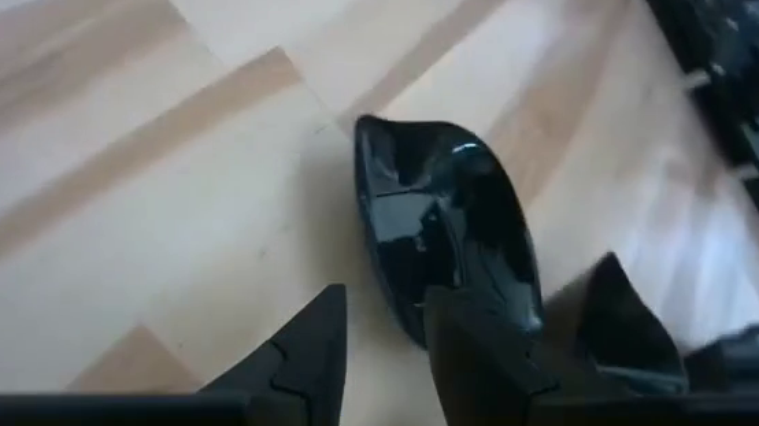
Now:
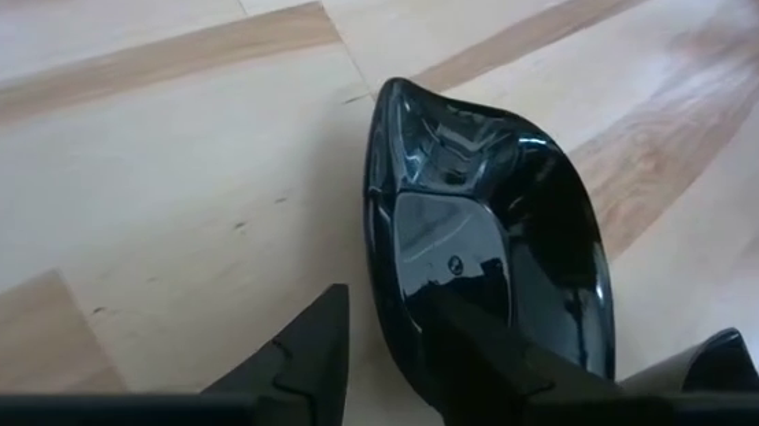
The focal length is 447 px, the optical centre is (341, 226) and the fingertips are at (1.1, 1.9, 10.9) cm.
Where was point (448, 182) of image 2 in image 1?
[408, 184]
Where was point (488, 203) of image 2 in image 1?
[437, 194]
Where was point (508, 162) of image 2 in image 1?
[449, 162]
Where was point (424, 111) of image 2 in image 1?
[385, 136]
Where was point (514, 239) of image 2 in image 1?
[458, 218]
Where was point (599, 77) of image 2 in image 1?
[495, 64]
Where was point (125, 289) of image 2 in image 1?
[194, 324]
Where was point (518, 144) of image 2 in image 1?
[456, 149]
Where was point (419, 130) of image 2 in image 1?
[384, 151]
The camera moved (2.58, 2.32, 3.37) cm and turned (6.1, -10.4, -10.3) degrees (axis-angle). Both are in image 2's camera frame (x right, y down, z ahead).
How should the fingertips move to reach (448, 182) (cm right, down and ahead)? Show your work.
In image 1: (408, 184)
Lens distortion: small
With the camera's turn undone = (408, 184) rotated by (-6.1, 10.4, 10.3) degrees = (496, 251)
Disparity in y = 251 - 182 = 69 px
Pixels from centre = 251 - 226 = 25 px
Depth = (focal length × move down - pixels from centre × move ahead) / disparity = (447 × 2.32 - 25 × 3.37) / 69 = (1037.04 - 84.25) / 69 = 952.79 / 69 = 13.8 cm
Right of the camera = (x - centre x) × depth / focal length = (448 - 341) × 13.8 / 447 = 3.3 cm
Down from the camera = (y - centre y) × depth / focal length = (182 - 226) × 13.8 / 447 = -1.4 cm
Offset = (right, down, depth) - fingertips = (3.3, -1.4, 13.8) - (1.1, 1.9, 10.9) = (2.2, -3.3, 2.9) cm
Would the fingertips close on that exact spot? no
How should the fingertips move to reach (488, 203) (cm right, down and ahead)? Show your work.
In image 1: (437, 194)
Lens distortion: small
With the camera's turn undone = (437, 194) rotated by (-6.1, 10.4, 10.3) degrees = (526, 267)
Disparity in y = 267 - 203 = 64 px
Pixels from centre = 267 - 226 = 41 px
Depth = (focal length × move down - pixels from centre × move ahead) / disparity = (447 × 2.32 - 41 × 3.37) / 64 = (1037.04 - 138.17) / 64 = 898.87 / 64 = 14.0 cm
Right of the camera = (x - centre x) × depth / focal length = (488 - 341) × 14.0 / 447 = 4.6 cm
Down from the camera = (y - centre y) × depth / focal length = (203 - 226) × 14.0 / 447 = -0.7 cm
Offset = (right, down, depth) - fingertips = (4.6, -0.7, 14.0) - (1.1, 1.9, 10.9) = (3.5, -2.6, 3.1) cm
Would the fingertips close on that exact spot? no
